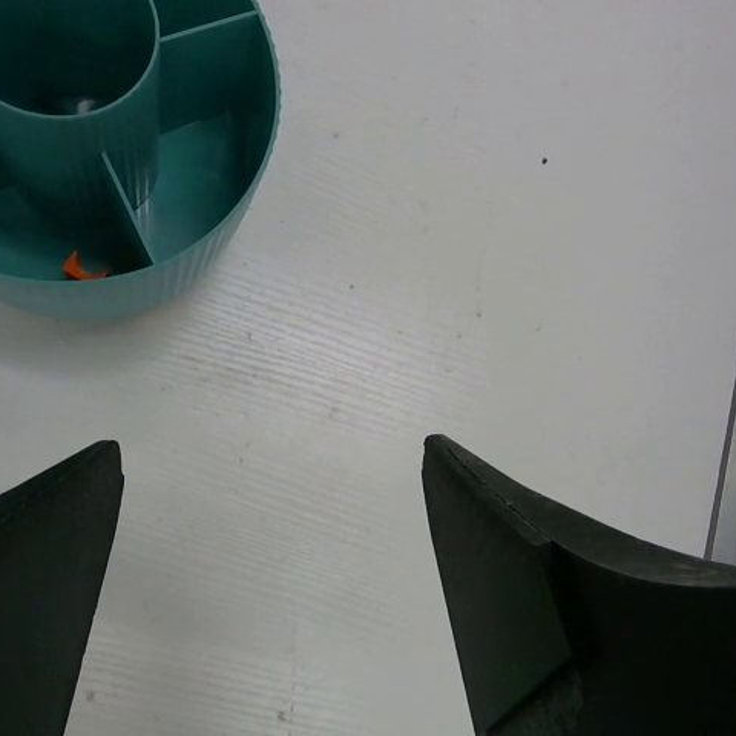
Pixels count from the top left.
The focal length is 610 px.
Question: The bowl at (25, 134) would fall on which page of a book spread, left or right, if the image is printed as-is?
Answer: Left.

Question: For a narrow frame that holds only half the photo, left or right, which half should go in so the part of the bowl at (25, 134) is excluded?
Answer: Right.

